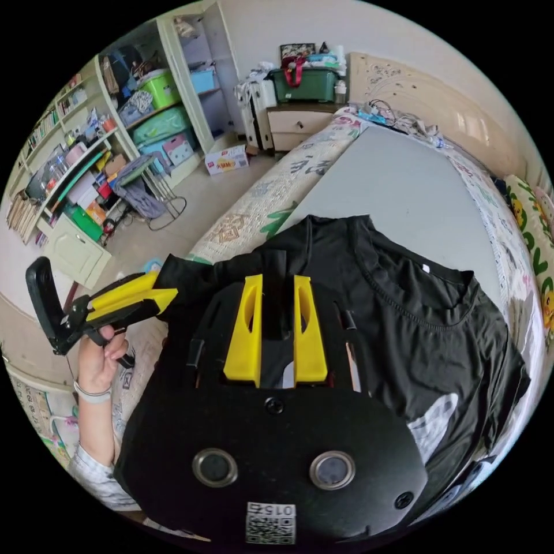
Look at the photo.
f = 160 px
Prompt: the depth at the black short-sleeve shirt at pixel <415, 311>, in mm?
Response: 168 millimeters

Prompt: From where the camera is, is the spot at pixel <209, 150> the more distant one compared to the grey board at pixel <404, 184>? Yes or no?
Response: yes

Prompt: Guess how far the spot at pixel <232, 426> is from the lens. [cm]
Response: 3.8 centimeters

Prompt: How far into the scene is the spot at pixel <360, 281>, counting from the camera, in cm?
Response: 19.3 centimeters

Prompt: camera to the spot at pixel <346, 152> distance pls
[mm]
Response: 390 millimeters

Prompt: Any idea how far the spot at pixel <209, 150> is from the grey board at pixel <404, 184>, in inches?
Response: 84.1 inches

